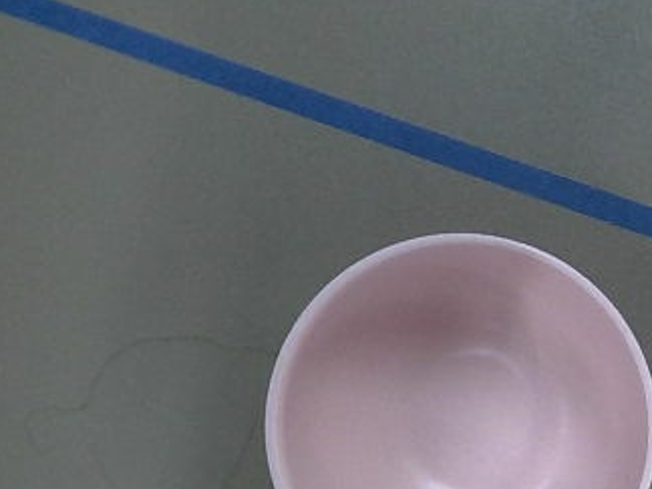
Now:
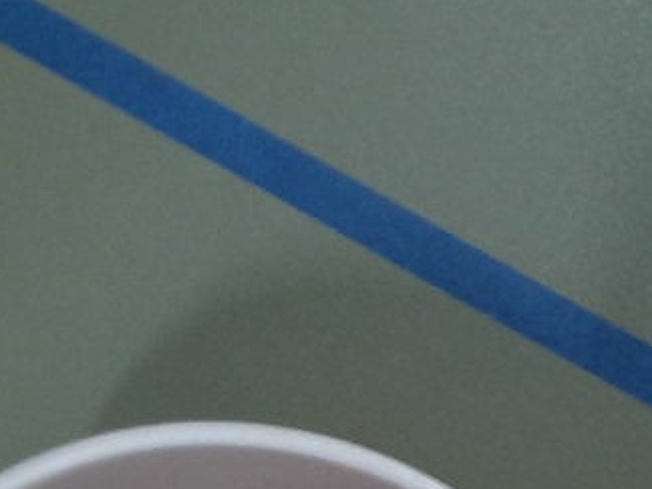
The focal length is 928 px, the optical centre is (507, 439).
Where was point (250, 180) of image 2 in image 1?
[387, 140]
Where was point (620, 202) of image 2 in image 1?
[582, 117]
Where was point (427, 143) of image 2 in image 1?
[476, 104]
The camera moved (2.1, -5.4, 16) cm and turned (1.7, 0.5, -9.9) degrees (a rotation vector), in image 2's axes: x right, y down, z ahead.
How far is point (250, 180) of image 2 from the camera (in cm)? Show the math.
Match in image 1: (387, 140)
Lens distortion: small
Without the rotation = (387, 140) rotated by (-1.7, -0.5, 9.9) degrees = (430, 153)
Disparity in x = 430 − 250 = 180 px
Pixels from centre = 430 − 507 = -77 px
Depth = (focal length × move right − pixels from centre × move ahead) / disparity = (928 × 2.1 − (-77) × 16) / 180 = (1948.8 − (-1232)) / 180 = 3180.8 / 180 = 17.7 cm
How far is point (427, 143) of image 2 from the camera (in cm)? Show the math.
Match in image 1: (476, 104)
Lens distortion: small
Without the rotation = (476, 104) rotated by (-1.7, -0.5, 9.9) degrees = (523, 134)
Disparity in x = 523 − 427 = 96 px
Pixels from centre = 523 − 507 = 16 px
Depth = (focal length × move right − pixels from centre × move ahead) / disparity = (928 × 2.1 − 16 × 16) / 96 = (1948.8 − 256) / 96 = 1692.8 / 96 = 17.6 cm
